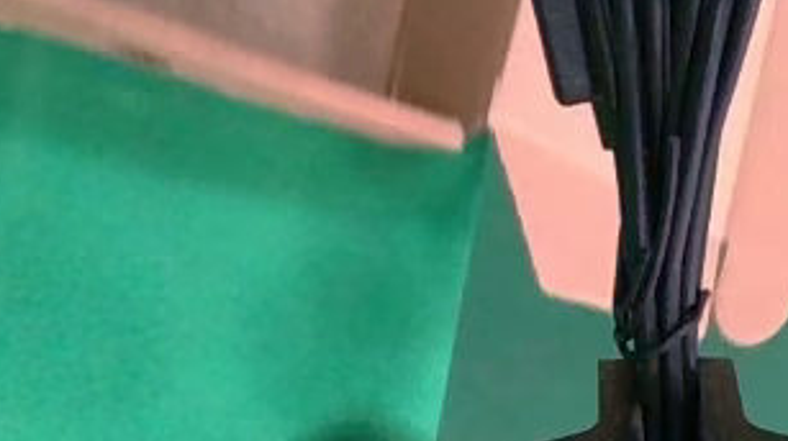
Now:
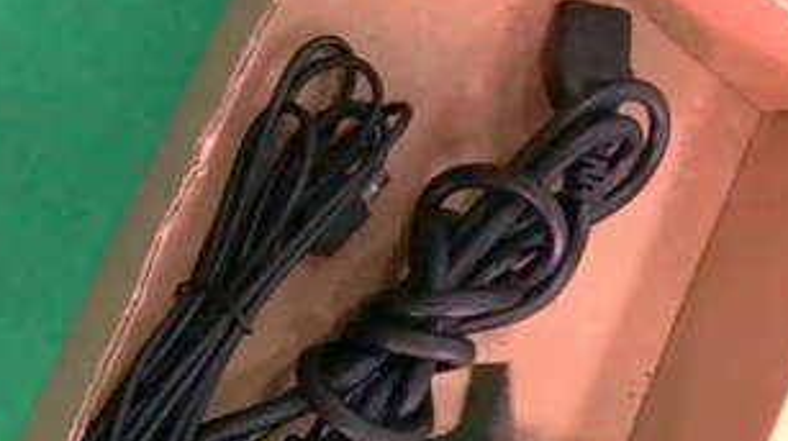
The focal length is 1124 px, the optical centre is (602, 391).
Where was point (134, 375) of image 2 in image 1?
out of view
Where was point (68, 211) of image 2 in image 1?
out of view
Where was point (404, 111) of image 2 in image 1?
out of view
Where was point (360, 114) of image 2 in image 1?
out of view
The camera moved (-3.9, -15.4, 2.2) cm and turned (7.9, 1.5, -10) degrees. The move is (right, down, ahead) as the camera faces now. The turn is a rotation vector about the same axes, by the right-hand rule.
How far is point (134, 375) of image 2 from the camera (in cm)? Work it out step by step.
Match in image 1: out of view, so can't triangulate
Depth by eye: about 24.4 cm
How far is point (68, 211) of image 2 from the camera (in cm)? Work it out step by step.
Match in image 1: out of view, so can't triangulate
Depth by eye: about 24.3 cm
